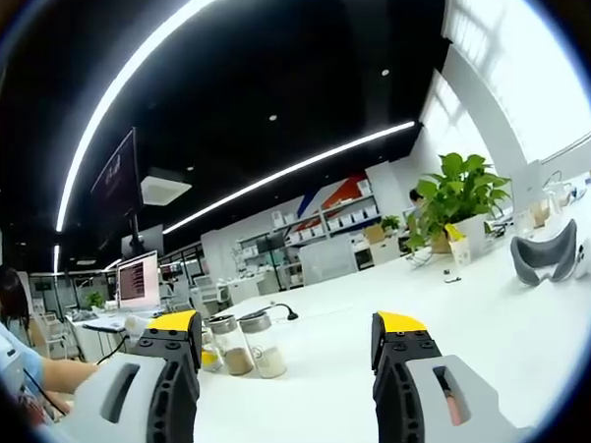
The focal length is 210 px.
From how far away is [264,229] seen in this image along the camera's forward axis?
19.388 ft

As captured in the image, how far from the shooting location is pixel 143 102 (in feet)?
4.589

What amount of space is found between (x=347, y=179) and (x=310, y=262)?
4.233 m

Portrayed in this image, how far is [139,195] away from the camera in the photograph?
578mm

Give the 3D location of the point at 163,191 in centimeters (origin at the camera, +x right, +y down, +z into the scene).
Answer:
(-225.9, -52.7, 302.5)

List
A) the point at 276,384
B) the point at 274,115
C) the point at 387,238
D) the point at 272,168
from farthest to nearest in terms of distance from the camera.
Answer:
the point at 272,168 → the point at 387,238 → the point at 274,115 → the point at 276,384

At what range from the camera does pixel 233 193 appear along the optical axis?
4.371 meters

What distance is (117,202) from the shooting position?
62.1 cm

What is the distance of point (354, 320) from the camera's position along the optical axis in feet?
1.533

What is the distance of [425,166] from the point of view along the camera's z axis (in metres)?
4.169

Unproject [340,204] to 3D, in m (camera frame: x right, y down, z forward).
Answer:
(1.171, -0.432, 5.278)

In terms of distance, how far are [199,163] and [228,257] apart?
3707 millimetres

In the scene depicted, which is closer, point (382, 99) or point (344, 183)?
point (382, 99)

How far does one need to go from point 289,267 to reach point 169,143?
4427 mm

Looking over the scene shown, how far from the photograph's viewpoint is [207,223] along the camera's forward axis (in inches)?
225.97

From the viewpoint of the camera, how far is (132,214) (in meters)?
0.606

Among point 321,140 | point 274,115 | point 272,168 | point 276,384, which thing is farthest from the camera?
point 272,168

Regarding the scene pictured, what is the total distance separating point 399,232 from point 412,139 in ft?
9.637

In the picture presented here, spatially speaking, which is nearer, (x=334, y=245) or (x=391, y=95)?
(x=334, y=245)

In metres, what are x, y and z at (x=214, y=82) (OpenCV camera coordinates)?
(-0.791, -1.399, 1.613)

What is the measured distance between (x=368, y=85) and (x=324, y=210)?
355.1 centimetres

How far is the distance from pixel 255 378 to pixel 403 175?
5715 mm

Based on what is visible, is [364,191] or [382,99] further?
[364,191]
